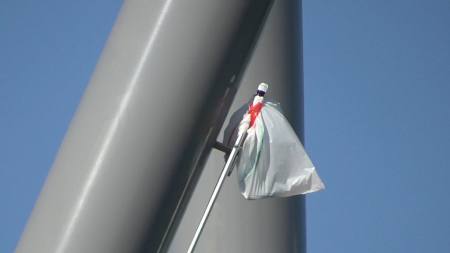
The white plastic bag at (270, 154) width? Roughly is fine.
Looks like 0.3 m.
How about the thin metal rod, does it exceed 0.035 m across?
No.
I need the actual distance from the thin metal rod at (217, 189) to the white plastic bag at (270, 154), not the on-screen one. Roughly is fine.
Somewhere around 0.3 m.
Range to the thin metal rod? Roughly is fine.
It's about 3.2 m away.
